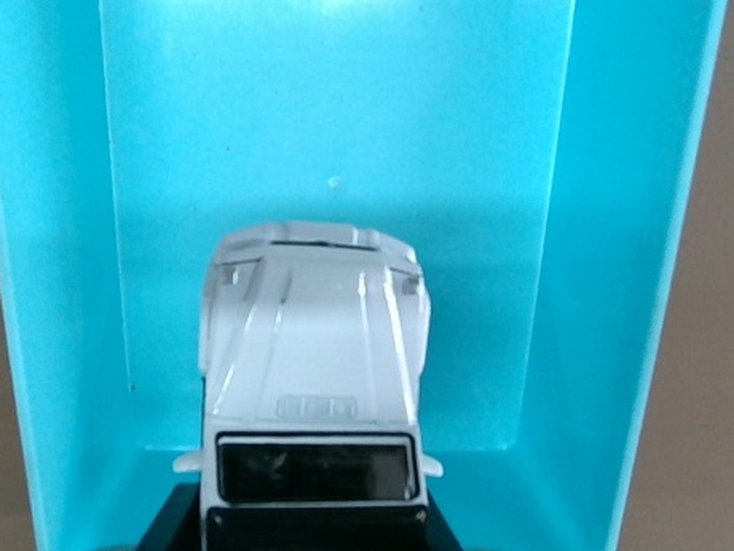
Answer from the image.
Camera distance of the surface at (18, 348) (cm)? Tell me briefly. The surface at (18, 348) is at a depth of 21.7 cm.
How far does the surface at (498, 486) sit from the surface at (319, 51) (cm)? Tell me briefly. The distance separating the surface at (319, 51) and the surface at (498, 486) is roughly 24.1 cm.
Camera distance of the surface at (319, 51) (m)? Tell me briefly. From the viewpoint of this photo, the surface at (319, 51) is 0.291 m away.
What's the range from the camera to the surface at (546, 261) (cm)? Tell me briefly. The surface at (546, 261) appears at a camera distance of 32.5 cm.
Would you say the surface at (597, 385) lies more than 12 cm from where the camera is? yes
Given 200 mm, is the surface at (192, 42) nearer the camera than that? no
